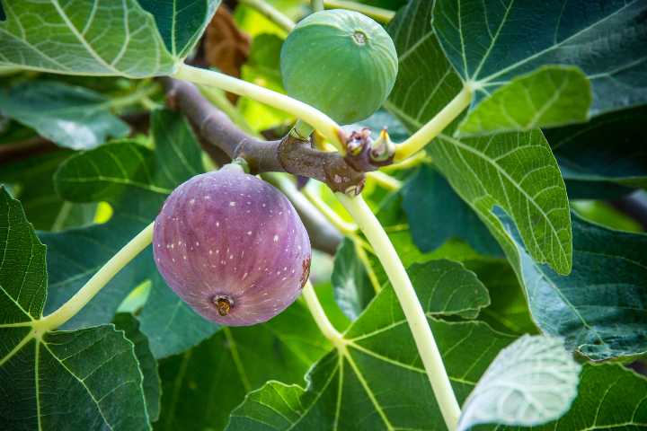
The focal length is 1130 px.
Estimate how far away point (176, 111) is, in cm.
51.5
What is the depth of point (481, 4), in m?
0.386
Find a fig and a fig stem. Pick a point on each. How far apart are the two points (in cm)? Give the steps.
Fig: at (232, 248), depth: about 33.5 cm
Fig stem: at (264, 98), depth: about 34.5 cm
Offset across the image: about 4.6 cm
Depth offset = 34.5 - 33.5 = 1.0 cm
Total distance = sqrt(offset across the image^2 + depth offset^2) = sqrt(4.6^2 + 1.0^2) = 4.7 cm
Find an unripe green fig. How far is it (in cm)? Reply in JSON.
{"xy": [340, 64], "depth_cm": 34.4}
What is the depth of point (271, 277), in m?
0.342
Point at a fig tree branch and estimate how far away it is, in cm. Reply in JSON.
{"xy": [258, 148], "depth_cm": 37.9}
